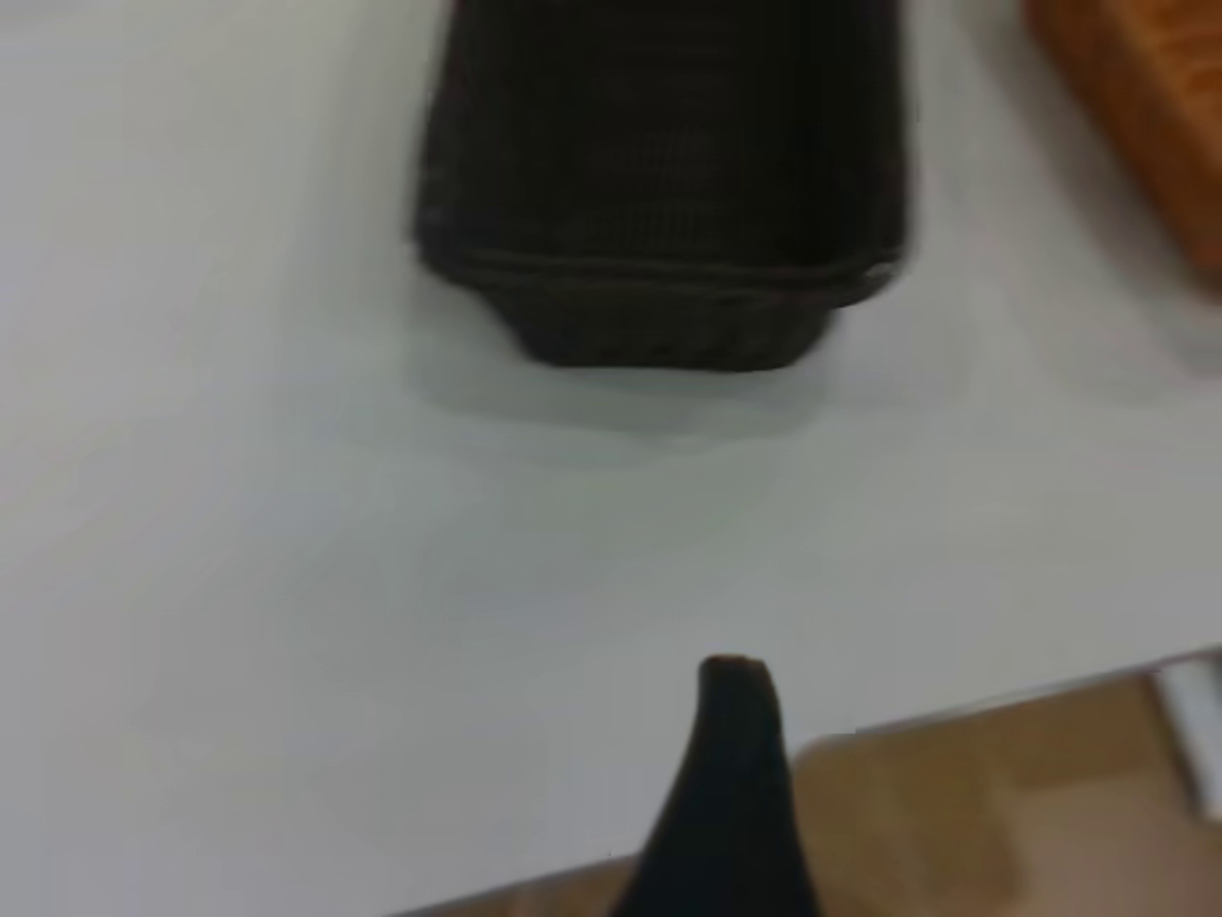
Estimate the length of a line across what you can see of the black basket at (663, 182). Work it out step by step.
True size ≈ 18.8 cm
Edges: (421, 185), (905, 185)
Size in the image = 905 − 421 = 484 px
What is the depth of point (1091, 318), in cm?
57.9
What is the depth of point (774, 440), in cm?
54.1
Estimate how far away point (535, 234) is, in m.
0.572
